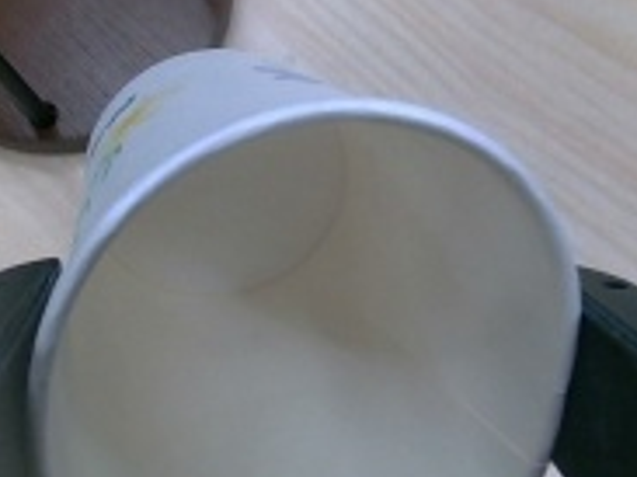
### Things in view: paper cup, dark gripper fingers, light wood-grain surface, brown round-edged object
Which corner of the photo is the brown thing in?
It's in the top left corner.

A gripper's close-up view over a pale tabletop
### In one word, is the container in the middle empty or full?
Empty

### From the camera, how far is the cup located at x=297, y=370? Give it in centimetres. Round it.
14

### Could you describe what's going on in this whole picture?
A white paper cup with a yellow and green design on its outside is tipped so that we look right into its empty interior. Dark gripper fingers show on both sides of it, over a pale surface with a wood grain. A brown object with a curved edge and a thin black piece on it is partly visible at the top left.

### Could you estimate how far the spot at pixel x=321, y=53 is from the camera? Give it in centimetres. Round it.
23

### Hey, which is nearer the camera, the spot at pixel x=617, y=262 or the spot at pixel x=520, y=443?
spot at pixel x=520, y=443

